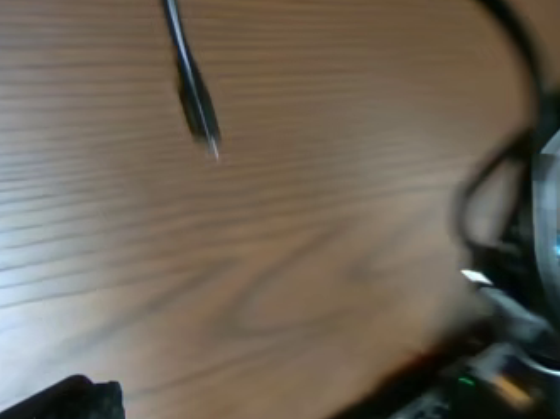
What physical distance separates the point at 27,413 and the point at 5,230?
0.12m

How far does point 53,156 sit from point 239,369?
17.6 cm

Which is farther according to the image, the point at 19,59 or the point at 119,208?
the point at 119,208

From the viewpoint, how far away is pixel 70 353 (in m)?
0.24

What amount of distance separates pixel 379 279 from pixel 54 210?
225mm

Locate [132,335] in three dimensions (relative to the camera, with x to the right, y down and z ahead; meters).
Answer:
(-0.063, 0.056, 0.256)

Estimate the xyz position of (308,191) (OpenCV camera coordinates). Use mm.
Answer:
(15, -9, 277)

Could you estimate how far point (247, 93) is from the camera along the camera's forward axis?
224mm

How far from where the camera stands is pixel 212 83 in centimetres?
21.2

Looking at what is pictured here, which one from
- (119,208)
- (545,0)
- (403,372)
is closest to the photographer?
(119,208)

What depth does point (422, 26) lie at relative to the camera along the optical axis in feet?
0.87

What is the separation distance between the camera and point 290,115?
24.4 centimetres

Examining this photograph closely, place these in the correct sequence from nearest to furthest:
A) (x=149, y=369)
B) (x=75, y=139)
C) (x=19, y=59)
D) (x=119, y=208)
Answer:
1. (x=19, y=59)
2. (x=75, y=139)
3. (x=119, y=208)
4. (x=149, y=369)

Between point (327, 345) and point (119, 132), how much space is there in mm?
225

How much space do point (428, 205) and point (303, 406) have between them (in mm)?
170

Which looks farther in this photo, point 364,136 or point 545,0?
point 545,0

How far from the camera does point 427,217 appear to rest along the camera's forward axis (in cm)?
36.5

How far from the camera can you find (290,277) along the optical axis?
305mm

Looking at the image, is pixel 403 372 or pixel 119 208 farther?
pixel 403 372

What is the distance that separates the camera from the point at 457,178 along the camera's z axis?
364 mm

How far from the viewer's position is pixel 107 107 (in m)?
0.19

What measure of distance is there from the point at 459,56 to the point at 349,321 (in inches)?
7.38

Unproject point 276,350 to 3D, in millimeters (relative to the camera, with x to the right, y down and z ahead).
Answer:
(-1, 85, 334)
